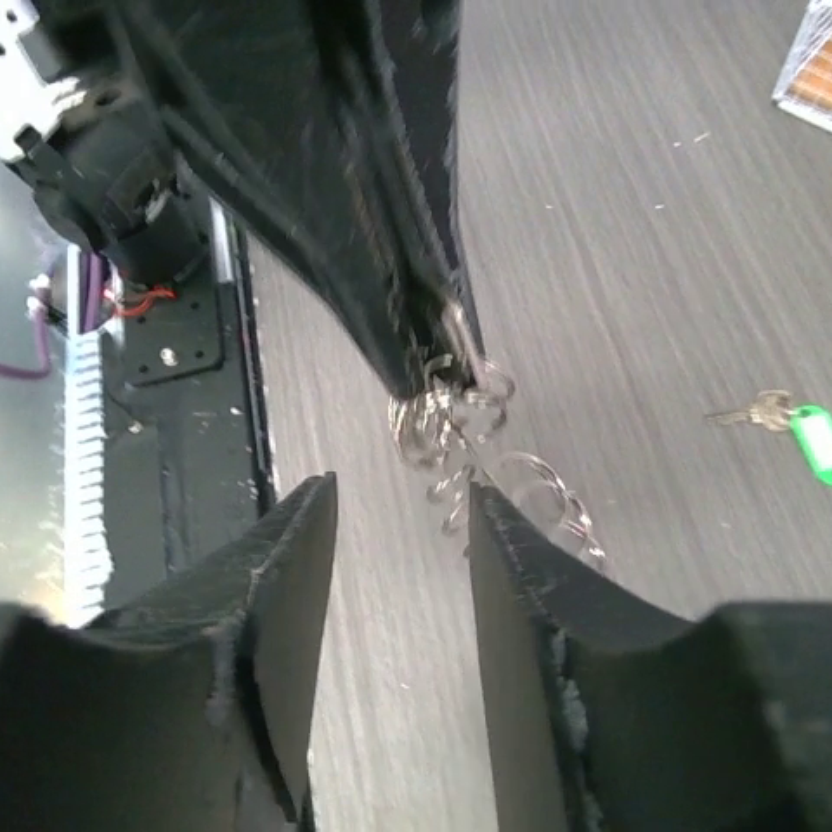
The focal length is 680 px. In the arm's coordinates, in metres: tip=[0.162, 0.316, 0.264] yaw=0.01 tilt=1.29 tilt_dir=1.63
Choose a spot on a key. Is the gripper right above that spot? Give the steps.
Key: at (768, 411)
Going straight down, the gripper lands at: (479, 626)
Error right in the image: about 0.171 m
Error up in the image: about 0.117 m
Image right, in the arm's axes = (cos(yaw), sin(yaw)) = (cos(0.01), sin(0.01)) = (1.000, 0.010)
Image up, in the arm's axes = (-sin(yaw), cos(yaw)) = (-0.010, 1.000)
Move = error right * image right + error up * image up = 0.171 * (1.000, 0.010) + 0.117 * (-0.010, 1.000) = (0.170, 0.119) m
Target = tip + move = (0.162, 0.316) + (0.170, 0.119) = (0.332, 0.435) m
Length of the move = sqrt(0.170^2 + 0.119^2) = 0.208 m
Lined up (within 0.02 m)? 0.208 >= 0.02, so no
